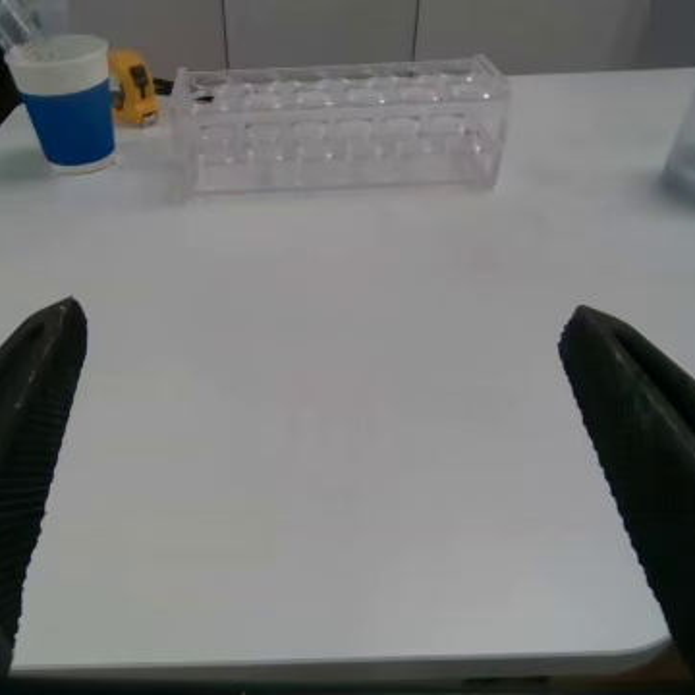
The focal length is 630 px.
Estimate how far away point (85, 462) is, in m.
0.282
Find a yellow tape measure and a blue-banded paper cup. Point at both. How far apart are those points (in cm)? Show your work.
Yellow tape measure: at (136, 107), depth ≈ 57.9 cm
Blue-banded paper cup: at (58, 80), depth ≈ 46.3 cm
Offset across the image ≈ 4.1 cm
Depth offset = 57.9 - 46.3 = 11.6 cm
Total distance = √(offset across the image² + depth offset²) = √(4.1² + 11.6²) = 12.3 cm
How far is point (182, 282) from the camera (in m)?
0.387
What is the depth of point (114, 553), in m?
0.247
